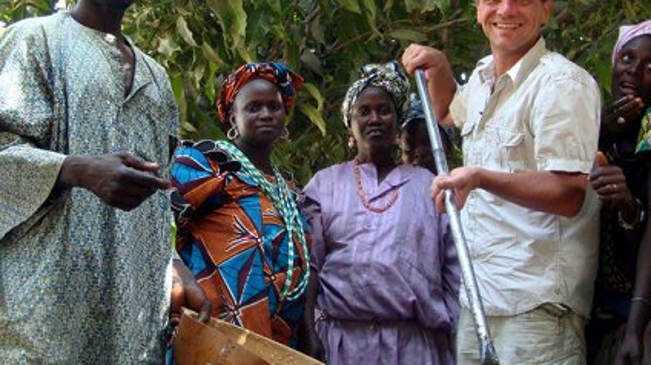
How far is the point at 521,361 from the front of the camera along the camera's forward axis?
306 cm

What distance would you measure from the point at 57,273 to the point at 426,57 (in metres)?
1.37

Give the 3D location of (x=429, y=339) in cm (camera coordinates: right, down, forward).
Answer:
(37, 56, 413)

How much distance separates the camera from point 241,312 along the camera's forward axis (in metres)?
3.64

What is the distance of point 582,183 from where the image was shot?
10.0 feet

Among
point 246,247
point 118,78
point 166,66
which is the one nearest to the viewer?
point 118,78

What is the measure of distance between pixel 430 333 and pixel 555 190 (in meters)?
1.29

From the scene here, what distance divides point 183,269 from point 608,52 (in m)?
2.16

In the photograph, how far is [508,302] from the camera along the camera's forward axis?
309 centimetres

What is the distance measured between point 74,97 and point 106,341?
601mm

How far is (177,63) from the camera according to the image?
4798 millimetres

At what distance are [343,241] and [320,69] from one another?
1.11m

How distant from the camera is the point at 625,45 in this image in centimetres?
372

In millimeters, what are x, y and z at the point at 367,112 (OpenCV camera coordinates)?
(161, -268, 4399)

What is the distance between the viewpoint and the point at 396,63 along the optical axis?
4575 millimetres

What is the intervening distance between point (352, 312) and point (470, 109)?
1.03m

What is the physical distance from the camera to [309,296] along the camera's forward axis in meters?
4.03

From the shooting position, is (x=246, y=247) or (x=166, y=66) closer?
(x=246, y=247)

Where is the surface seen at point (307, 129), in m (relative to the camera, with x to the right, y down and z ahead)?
(-0.09, -0.26, 5.55)

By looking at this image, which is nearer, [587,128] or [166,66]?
[587,128]

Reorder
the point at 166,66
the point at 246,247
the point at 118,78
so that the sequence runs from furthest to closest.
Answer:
the point at 166,66 > the point at 246,247 > the point at 118,78

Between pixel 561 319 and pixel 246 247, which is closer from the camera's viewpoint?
pixel 561 319

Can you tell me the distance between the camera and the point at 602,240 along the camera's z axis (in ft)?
11.1
